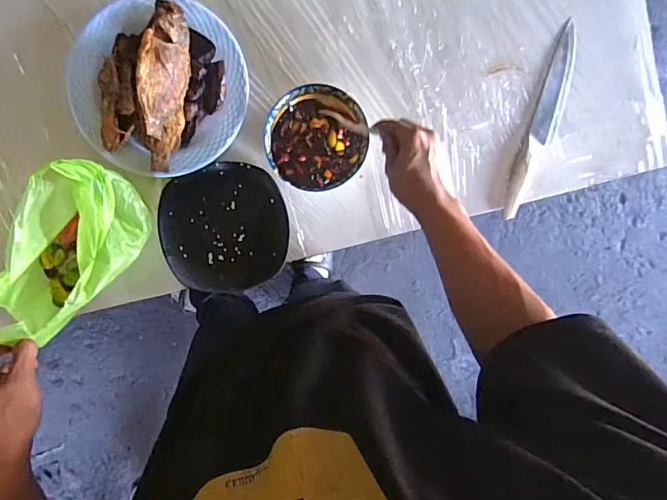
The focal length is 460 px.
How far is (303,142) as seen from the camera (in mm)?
667

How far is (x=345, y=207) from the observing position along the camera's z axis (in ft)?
2.27

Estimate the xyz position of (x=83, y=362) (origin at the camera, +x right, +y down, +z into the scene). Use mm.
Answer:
(-784, 350, 1360)

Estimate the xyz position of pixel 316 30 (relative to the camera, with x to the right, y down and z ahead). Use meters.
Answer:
(-0.029, -0.332, 0.693)

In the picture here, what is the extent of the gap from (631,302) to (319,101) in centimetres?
136.7

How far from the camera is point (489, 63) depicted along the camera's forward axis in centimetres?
72.7

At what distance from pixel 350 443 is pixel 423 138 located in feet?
1.28

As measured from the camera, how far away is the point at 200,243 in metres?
0.69

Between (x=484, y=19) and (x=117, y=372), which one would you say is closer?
(x=484, y=19)

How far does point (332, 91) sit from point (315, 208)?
0.17 metres

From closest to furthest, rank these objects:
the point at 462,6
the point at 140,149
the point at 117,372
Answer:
the point at 140,149, the point at 462,6, the point at 117,372

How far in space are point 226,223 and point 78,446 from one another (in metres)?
1.15

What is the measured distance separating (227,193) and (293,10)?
29.1 centimetres

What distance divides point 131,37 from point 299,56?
244 millimetres

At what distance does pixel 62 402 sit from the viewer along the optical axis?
133.3 centimetres

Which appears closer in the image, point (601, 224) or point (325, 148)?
point (325, 148)

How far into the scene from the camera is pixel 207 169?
67.4cm

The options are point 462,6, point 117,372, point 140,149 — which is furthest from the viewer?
point 117,372

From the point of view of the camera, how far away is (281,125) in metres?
0.66

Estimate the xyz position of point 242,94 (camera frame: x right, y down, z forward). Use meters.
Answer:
(-0.136, -0.228, 0.660)

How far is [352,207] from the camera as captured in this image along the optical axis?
0.70 m

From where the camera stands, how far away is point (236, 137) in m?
0.67

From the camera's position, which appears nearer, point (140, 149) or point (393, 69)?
point (140, 149)
